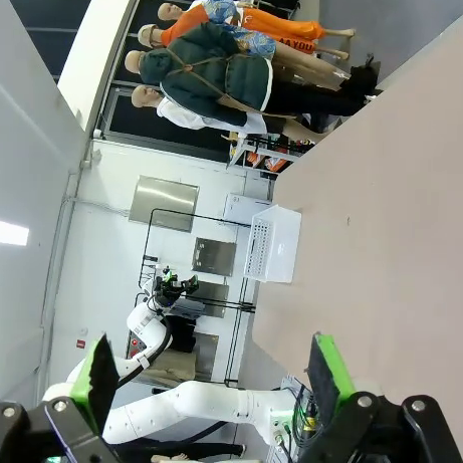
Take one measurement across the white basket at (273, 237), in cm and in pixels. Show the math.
Real span ~ 19.9 cm
Opposite edges: (267, 281), (278, 205)
Apparent span = sqrt((278 - 267)**2 + (281 - 205)**2) = 77 px
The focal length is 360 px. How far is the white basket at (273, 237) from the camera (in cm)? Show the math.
Depth = focal length * real span / apparent span = 360 * 19.9 / 77 = 93.0 cm
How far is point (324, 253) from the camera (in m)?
0.780
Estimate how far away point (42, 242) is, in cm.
345.1
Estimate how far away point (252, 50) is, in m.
2.159
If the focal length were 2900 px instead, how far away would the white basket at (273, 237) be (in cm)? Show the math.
Depth = focal length * real span / apparent span = 2900 * 19.9 / 77 = 749.5 cm
